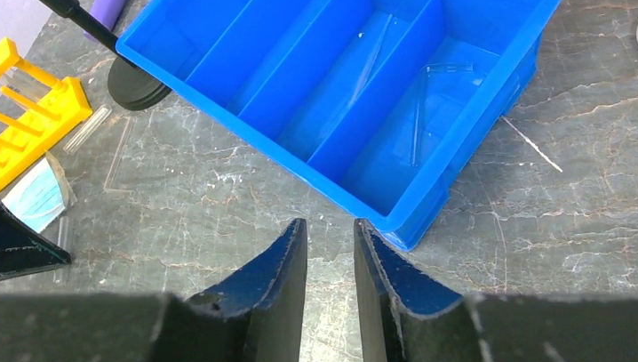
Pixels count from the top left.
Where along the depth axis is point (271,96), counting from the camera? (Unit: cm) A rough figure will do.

Estimated at 34 centimetres.

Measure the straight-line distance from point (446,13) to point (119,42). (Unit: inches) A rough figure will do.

Straight line: 12 inches.

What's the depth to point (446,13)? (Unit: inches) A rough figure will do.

Approximately 13 inches.

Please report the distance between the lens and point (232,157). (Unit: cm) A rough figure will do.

The depth is 39 centimetres.

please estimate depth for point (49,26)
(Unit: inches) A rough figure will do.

Point (49,26) sits about 25 inches away.

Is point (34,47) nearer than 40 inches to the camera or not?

Yes.

